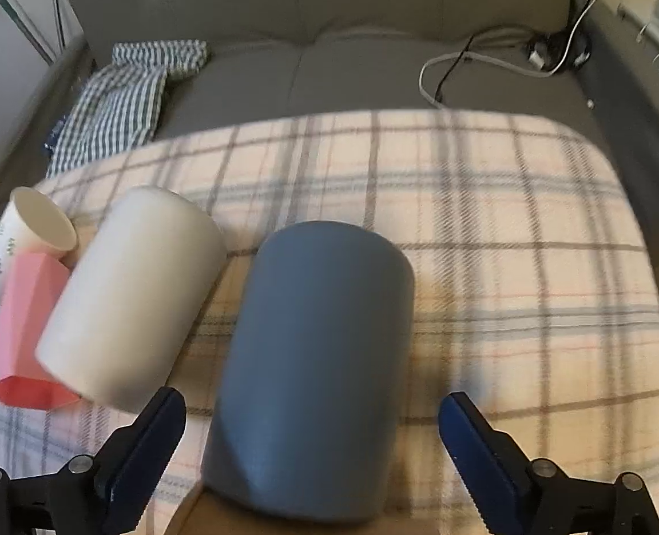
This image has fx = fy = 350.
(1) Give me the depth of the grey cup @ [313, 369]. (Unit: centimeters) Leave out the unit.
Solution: 10
